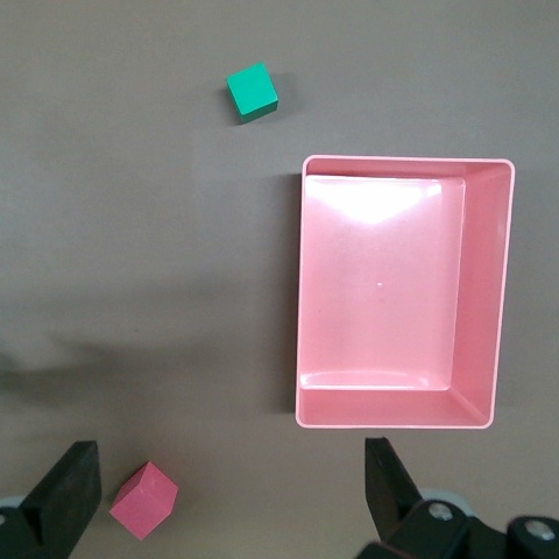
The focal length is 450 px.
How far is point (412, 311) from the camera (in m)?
0.63
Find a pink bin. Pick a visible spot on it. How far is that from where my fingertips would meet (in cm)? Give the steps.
Where the fingertips would meet: at (232, 445), depth ≈ 16.4 cm
Pink bin: at (405, 233), depth ≈ 61.4 cm
Ahead = object depth − fingertip depth = 61.4 − 16.4 = 45.0 cm
Right of the fingertips ≈ 20.6 cm
Down from the fingertips ≈ -12.5 cm
Straight-line distance = √(ahead² + right² + down²) = √(45.0² + 20.6² + (-12.5)²) = 51.0 cm
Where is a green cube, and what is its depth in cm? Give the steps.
Location: (250, 86)
Edges: (244, 70), (262, 115)
Span in the image = √((262 − 244)² + (115 − 70)²) = 48 px
Real span ≈ 5.7 cm
Depth = focal length × real span / span in the image = 450 × 5.7 / 48 = 53.4 cm
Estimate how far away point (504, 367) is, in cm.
64.3
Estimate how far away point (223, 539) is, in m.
0.68
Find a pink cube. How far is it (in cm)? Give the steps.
Location: (144, 501)
Edges: (126, 482), (163, 519)
Span in the image = √((163 − 126)² + (519 − 482)²) = 52 px
Real span ≈ 7.3 cm
Depth = focal length × real span / span in the image = 450 × 7.3 / 52 = 63.2 cm
